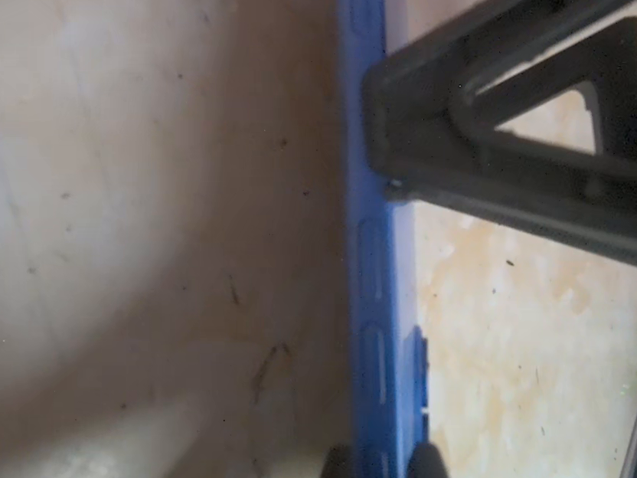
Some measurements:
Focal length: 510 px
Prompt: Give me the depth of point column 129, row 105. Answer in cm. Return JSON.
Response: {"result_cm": 9.3}

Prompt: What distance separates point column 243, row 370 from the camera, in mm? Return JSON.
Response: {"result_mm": 113}

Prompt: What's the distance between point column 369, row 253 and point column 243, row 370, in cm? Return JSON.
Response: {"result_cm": 4.9}

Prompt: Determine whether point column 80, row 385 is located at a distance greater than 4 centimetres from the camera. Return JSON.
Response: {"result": true}

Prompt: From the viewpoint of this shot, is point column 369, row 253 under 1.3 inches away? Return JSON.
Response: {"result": false}

